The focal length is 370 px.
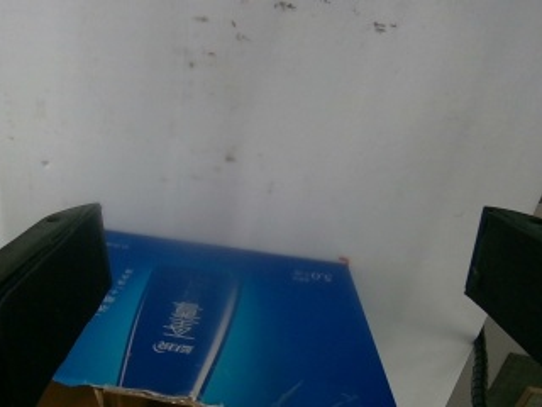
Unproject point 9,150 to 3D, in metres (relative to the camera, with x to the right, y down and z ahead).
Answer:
(-0.213, -0.043, 0.286)

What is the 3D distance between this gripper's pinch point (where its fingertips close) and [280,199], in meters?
0.19

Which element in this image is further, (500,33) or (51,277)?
(500,33)

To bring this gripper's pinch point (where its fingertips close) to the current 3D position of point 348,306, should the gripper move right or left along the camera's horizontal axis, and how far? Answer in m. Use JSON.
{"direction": "right", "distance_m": 0.052}

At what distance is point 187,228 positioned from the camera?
12.36 inches

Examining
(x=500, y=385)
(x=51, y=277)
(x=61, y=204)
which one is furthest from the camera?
(x=500, y=385)

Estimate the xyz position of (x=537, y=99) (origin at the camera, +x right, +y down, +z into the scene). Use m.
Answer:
(0.197, -0.077, 0.281)

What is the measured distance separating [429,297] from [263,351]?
0.655 feet

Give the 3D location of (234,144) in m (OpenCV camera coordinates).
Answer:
(-0.029, -0.046, 0.289)

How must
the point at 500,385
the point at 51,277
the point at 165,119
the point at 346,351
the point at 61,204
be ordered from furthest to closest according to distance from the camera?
1. the point at 500,385
2. the point at 61,204
3. the point at 165,119
4. the point at 346,351
5. the point at 51,277

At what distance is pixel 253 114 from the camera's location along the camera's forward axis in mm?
280

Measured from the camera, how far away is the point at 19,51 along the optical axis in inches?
10.24

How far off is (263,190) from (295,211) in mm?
32

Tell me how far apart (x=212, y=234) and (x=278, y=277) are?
2.74 inches

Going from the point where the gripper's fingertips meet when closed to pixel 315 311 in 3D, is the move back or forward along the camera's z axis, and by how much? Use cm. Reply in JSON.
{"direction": "forward", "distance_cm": 14.3}

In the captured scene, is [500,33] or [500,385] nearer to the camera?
[500,33]

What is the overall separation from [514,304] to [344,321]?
0.592ft

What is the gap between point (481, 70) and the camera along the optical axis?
0.896 ft

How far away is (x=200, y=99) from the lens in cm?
27.5

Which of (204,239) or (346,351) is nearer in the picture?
(346,351)

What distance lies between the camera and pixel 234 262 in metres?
0.30

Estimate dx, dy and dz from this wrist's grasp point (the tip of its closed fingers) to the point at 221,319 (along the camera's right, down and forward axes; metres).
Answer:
(-0.035, 0.066, 0.118)

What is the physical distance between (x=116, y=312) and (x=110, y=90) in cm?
16.3

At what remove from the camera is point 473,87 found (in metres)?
0.28

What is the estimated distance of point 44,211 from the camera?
0.31 metres

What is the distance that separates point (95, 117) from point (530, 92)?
0.33 metres

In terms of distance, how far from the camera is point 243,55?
0.27 metres
